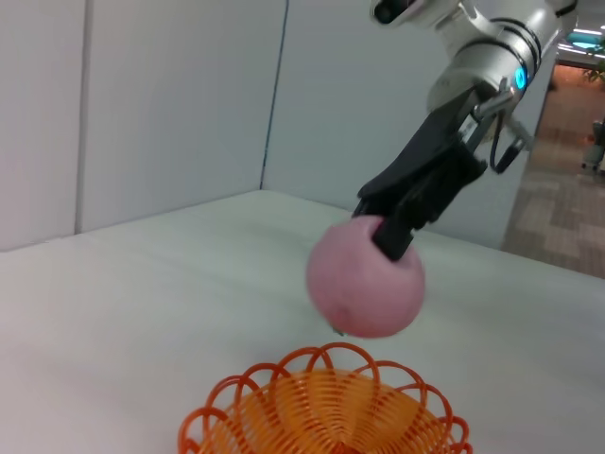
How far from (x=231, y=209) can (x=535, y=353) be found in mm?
403

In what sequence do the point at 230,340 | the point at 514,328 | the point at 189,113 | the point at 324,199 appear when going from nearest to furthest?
the point at 230,340, the point at 514,328, the point at 189,113, the point at 324,199

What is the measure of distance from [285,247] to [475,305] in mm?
204

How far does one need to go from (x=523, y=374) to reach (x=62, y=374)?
0.326 m

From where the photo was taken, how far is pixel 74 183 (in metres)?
0.544

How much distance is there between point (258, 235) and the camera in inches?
25.79

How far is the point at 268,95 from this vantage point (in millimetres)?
811

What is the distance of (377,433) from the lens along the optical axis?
0.985 ft

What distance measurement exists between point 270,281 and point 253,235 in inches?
5.13

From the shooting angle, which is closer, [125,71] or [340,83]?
[125,71]

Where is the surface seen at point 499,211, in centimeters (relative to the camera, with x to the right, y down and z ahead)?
(26.5, -2.4, 75.6)

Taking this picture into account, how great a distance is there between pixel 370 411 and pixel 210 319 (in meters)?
0.170

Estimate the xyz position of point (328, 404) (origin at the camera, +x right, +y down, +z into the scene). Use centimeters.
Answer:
(1.7, 9.3, 30.7)

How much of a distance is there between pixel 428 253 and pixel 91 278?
0.397 meters

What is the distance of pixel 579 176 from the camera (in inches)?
111.23

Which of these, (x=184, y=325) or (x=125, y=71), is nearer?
(x=184, y=325)

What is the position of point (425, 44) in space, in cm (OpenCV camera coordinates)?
(16.6, -23.6, 74.0)

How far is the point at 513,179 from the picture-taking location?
74.0 cm

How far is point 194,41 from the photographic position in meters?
0.640

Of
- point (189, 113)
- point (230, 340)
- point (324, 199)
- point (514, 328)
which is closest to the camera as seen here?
point (230, 340)

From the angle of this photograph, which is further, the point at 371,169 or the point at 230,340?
the point at 371,169

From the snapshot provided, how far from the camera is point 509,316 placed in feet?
1.801

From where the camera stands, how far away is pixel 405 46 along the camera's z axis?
0.750m
